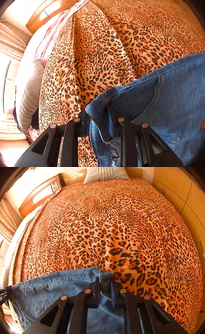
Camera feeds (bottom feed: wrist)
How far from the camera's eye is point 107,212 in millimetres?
267

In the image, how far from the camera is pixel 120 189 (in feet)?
1.225

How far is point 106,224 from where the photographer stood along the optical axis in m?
0.238

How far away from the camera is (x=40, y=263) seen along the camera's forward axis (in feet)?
0.718

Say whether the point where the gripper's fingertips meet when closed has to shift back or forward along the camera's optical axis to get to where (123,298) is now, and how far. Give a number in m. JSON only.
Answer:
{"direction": "back", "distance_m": 0.061}

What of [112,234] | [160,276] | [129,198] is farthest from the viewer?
[129,198]

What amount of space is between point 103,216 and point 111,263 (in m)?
0.176

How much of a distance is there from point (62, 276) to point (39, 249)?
0.205 m

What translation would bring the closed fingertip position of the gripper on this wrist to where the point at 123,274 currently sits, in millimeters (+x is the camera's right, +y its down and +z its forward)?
(42, 7, 42)

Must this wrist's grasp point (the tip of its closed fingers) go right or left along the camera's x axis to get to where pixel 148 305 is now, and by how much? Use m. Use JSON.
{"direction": "right", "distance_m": 0.038}

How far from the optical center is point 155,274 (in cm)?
15.7

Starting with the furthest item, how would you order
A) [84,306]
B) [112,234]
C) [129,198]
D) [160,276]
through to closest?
[129,198]
[112,234]
[160,276]
[84,306]

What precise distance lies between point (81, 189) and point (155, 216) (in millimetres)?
629

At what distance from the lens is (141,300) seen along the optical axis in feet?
0.201

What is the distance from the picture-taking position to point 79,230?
9.67 inches

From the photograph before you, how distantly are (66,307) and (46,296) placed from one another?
187 millimetres

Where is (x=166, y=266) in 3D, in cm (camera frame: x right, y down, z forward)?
(16.0, 2.9, 15.5)

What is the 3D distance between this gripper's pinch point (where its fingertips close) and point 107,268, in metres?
0.052

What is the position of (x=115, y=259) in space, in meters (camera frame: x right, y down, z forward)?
(0.026, 0.011, 0.188)

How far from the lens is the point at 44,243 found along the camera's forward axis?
0.257m

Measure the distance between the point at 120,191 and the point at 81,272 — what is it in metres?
0.485

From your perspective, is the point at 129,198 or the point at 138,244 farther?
the point at 129,198

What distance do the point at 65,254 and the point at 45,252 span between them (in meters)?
0.109

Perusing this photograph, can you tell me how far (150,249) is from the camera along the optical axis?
0.605 feet

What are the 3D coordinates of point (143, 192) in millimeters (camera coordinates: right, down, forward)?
(250, -400, 342)

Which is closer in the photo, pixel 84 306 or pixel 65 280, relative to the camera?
pixel 84 306

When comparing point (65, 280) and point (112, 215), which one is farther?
point (112, 215)
